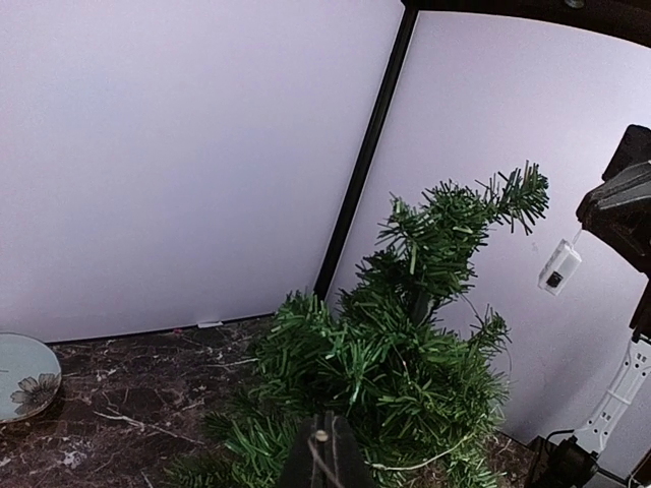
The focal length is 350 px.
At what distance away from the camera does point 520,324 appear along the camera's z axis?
0.682 metres

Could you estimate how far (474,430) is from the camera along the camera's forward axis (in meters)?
0.149

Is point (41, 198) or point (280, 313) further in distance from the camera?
point (41, 198)

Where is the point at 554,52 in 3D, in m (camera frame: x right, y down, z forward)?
(0.558, -0.452, 0.597)

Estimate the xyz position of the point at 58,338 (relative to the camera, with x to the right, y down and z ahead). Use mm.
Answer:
(-477, 171, 508)

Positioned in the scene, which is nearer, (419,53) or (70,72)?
(70,72)

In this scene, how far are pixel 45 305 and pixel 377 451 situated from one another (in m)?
0.590

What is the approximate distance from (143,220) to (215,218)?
0.511 feet

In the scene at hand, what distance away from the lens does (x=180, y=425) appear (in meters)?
0.440

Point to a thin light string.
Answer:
(414,467)

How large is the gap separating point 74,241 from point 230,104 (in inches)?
14.86

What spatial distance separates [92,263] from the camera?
52.7 cm

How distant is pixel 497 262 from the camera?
2.374ft

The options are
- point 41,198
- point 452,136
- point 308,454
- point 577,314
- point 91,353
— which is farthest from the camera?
point 452,136

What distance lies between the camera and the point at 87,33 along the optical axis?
0.375 metres

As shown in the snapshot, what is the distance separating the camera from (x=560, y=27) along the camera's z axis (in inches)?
22.59

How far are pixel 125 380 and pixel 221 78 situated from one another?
1.809ft

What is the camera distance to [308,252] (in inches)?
37.42
